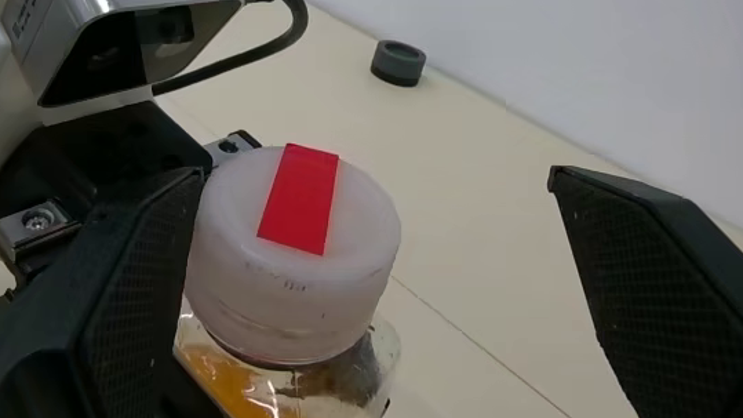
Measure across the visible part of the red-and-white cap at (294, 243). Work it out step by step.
Real size ≈ 4.5 cm
Endpoints: (265, 361), (317, 152)
Size in the image = sqrt((317 - 265)^2 + (361 - 152)^2) = 215 px
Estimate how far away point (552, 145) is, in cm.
63.4
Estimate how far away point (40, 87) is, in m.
0.117
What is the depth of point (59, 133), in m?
0.140
